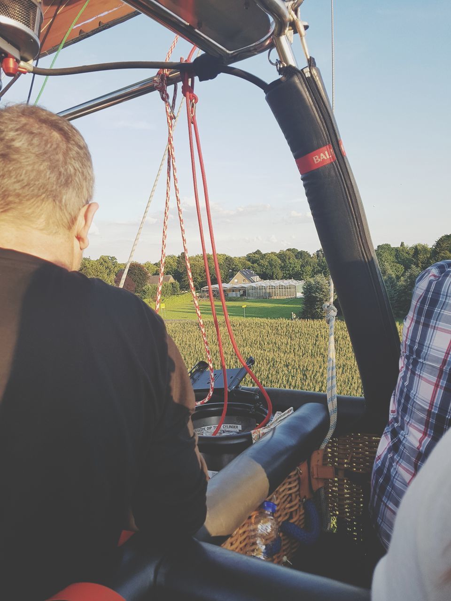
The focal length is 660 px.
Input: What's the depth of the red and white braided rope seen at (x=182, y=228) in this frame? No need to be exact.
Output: Relative to the camera, the red and white braided rope seen at (x=182, y=228) sits at a depth of 2.5 m.
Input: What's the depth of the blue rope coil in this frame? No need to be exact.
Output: Relative to the camera, the blue rope coil sits at a depth of 2.2 m.
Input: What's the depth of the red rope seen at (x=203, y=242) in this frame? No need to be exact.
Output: Relative to the camera, the red rope seen at (x=203, y=242) sits at a depth of 2.5 m.
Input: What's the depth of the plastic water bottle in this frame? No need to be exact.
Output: Relative to the camera, the plastic water bottle sits at a depth of 2.1 m.
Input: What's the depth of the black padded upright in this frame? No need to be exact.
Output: Relative to the camera, the black padded upright sits at a depth of 2.4 m.
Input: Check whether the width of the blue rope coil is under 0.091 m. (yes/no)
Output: No
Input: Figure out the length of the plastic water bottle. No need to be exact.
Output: The true length of the plastic water bottle, not its pixel size, is 0.2 m.
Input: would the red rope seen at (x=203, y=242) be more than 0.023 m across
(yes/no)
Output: No
